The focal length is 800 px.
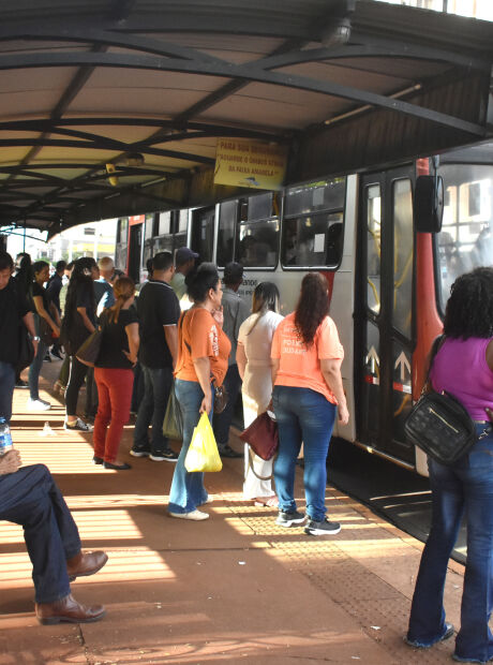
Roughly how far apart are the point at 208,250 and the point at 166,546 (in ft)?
24.4

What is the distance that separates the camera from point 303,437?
6.05 metres

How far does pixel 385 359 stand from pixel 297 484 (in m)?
1.43

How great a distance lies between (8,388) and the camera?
6652 mm

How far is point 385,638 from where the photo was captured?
432 centimetres

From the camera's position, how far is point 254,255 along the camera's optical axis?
34.6ft

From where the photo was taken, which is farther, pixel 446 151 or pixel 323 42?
pixel 446 151

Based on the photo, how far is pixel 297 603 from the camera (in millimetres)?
4723

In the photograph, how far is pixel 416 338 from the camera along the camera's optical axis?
6.95m

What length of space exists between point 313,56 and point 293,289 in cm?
432

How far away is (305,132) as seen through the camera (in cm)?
832

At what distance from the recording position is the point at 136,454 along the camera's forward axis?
8.24 metres

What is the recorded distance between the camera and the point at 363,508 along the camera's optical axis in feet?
22.4

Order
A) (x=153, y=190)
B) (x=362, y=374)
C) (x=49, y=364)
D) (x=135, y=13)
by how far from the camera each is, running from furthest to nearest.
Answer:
1. (x=49, y=364)
2. (x=153, y=190)
3. (x=362, y=374)
4. (x=135, y=13)

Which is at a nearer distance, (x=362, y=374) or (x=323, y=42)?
(x=323, y=42)

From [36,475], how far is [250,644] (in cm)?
141

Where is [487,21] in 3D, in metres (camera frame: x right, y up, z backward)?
(1.58, 2.04, -5.24)

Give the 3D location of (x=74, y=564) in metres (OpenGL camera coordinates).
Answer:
(-0.97, -1.31, -4.49)

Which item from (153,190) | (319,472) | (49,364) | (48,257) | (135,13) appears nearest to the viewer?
(135,13)

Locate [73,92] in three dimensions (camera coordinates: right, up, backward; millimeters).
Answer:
(-1514, 2096, -6965)

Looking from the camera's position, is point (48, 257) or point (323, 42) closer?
point (323, 42)

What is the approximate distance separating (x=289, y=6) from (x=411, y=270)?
281 cm

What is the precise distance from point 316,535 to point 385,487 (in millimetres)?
2088
